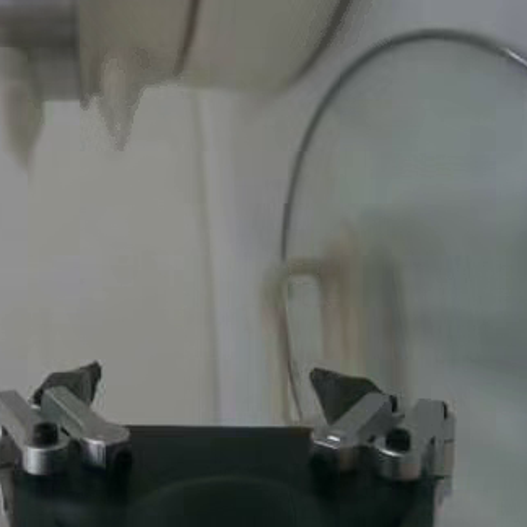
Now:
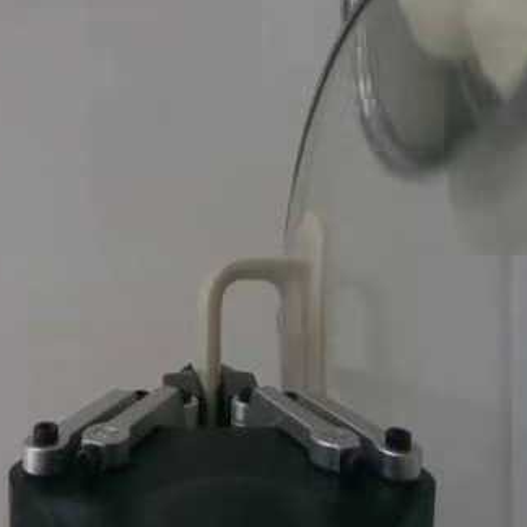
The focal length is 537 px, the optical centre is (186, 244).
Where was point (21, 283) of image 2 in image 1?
out of view
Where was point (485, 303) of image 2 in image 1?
[186, 248]
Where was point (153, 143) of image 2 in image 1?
out of view
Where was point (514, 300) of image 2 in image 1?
[208, 242]
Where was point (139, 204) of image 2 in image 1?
out of view
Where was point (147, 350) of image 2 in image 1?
out of view
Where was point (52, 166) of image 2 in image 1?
out of view
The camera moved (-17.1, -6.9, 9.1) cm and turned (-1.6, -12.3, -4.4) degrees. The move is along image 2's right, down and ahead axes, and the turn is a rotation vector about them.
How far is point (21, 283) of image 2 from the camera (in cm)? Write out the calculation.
Same point in image 1: out of view, so can't triangulate
Depth: about 57.9 cm
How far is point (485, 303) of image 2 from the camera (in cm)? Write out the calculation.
Same point in image 1: (186, 248)
Lens distortion: small
Corrected for the turn = (186, 248) rotated by (1.6, 12.3, 4.4) degrees = (303, 237)
Disparity in x = 303 - 485 = -182 px
Pixels from centre = 303 - 186 = 117 px
Depth = (focal length * move right - pixels from centre * move ahead) / disparity = (537 * (-17.1) - 117 * 9.1) / (-182) = (-9182.7 - 1064.7) / (-182) = -10247.4 / (-182) = 56.3 cm
